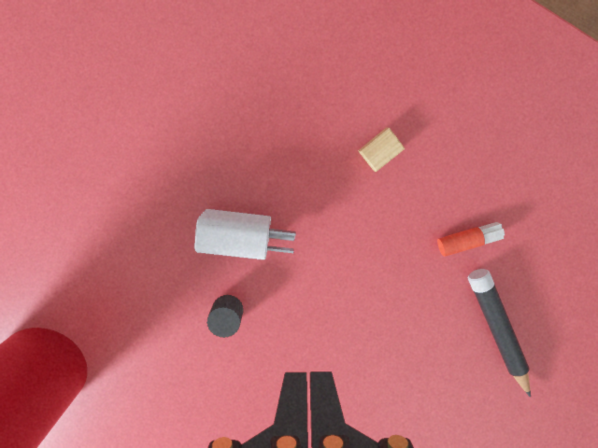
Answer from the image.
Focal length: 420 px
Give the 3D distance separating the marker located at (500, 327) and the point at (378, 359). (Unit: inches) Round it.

4

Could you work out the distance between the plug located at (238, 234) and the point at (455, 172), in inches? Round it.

6

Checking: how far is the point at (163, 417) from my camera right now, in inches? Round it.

14

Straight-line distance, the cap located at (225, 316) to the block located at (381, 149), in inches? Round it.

6

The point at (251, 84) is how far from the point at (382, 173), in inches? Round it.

4

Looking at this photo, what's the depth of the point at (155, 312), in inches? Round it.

13

